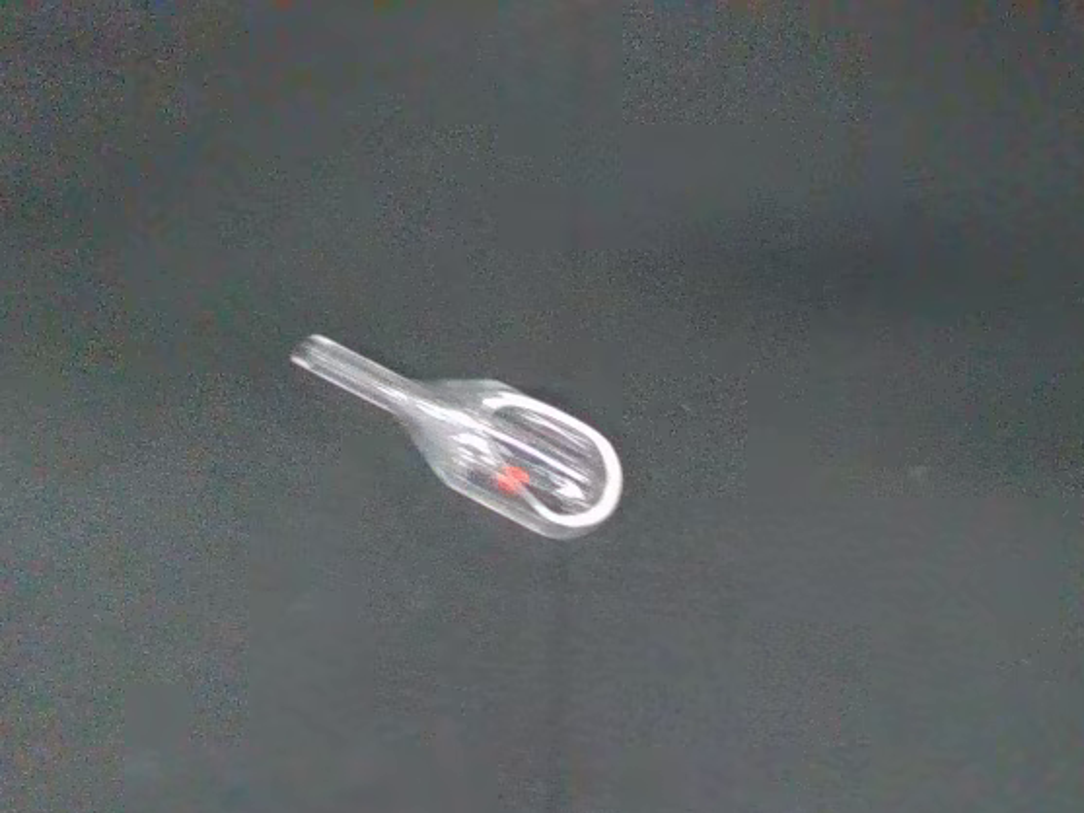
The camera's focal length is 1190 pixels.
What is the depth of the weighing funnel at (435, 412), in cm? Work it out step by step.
Real size ≈ 11.5 cm
Opposite edges: (302, 341), (616, 508)
Apparent size = √((616 - 302)² + (508 - 341)²) = 356 px
Depth = focal length × real size / apparent size = 1190 × 11.5 / 356 = 38.4 cm
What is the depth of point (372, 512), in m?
0.361
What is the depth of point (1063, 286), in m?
0.441
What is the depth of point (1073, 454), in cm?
40.7
